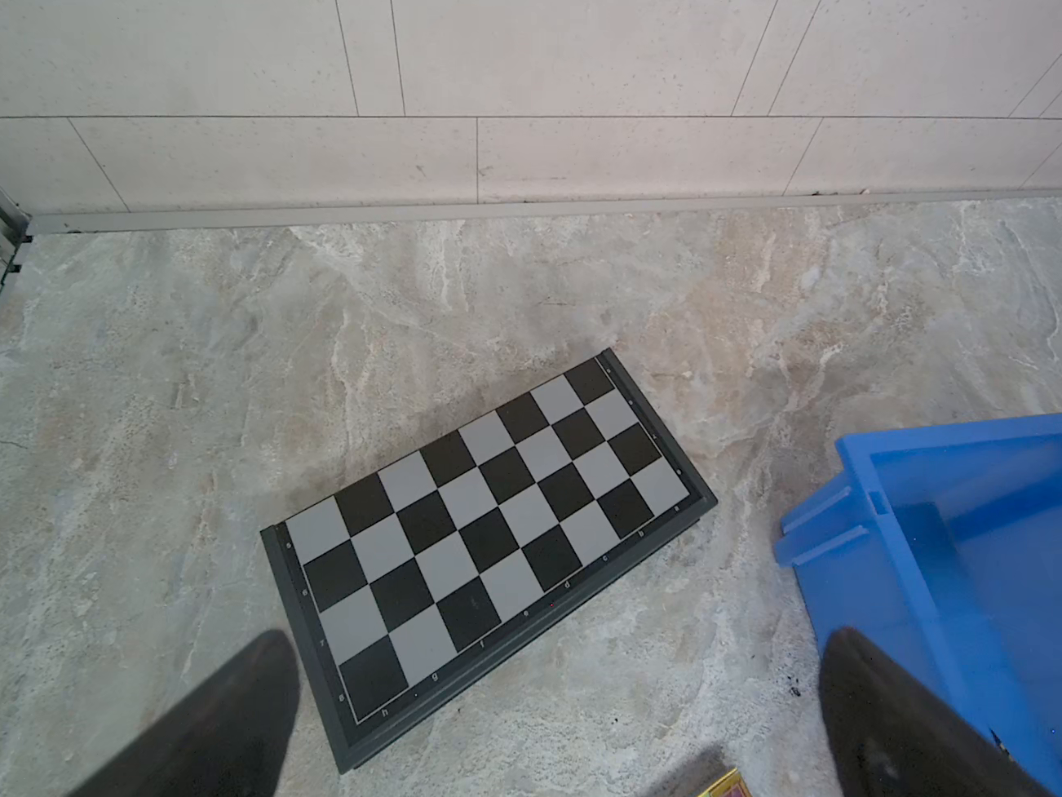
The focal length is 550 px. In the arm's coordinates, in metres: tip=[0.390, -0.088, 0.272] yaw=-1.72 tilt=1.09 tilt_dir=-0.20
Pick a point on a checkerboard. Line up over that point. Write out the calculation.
Checkerboard: pixel (444, 559)
Where the gripper would land: (505, 722)
Gap right in the picture ≈ -0.040 m
Gap up in the picture ≈ 0.071 m
Picture right, in the arm's axes = (cos(yaw), sin(yaw)) = (cos(-1.72), sin(-1.72)) = (-0.149, -0.989)
Picture up, in the arm's axes = (-sin(yaw), cos(yaw)) = (0.989, -0.149)
Move = gap right · picture right + gap up · picture up = -0.040 · (-0.149, -0.989) + 0.071 · (0.989, -0.149) = (0.076, 0.029) m
New position = tip + move = (0.390, -0.088) + (0.076, 0.029) = (0.466, -0.059) m
Distance to move = √(0.076² + 0.029²) = 0.081 m
Lined up to begin with (within 0.02 m)? 0.081 ≥ 0.02, so no
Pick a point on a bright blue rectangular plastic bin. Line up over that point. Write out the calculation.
Bright blue rectangular plastic bin: pixel (971, 545)
Where the gripper would land: (505, 722)
Gap right in the picture ≈ 0.316 m
Gap up in the picture ≈ 0.094 m
Picture right, in the arm's axes = (cos(yaw), sin(yaw)) = (cos(-1.72), sin(-1.72)) = (-0.149, -0.989)
Picture up, in the arm's axes = (-sin(yaw), cos(yaw)) = (0.989, -0.149)
Move = gap right · picture right + gap up · picture up = 0.316 · (-0.149, -0.989) + 0.094 · (0.989, -0.149) = (0.046, -0.327) m
New position = tip + move = (0.390, -0.088) + (0.046, -0.327) = (0.436, -0.415) m
Distance to move = √(0.046² + (-0.327)²) = 0.330 m
Lined up to begin with (within 0.02 m)? 0.330 ≥ 0.02, so no
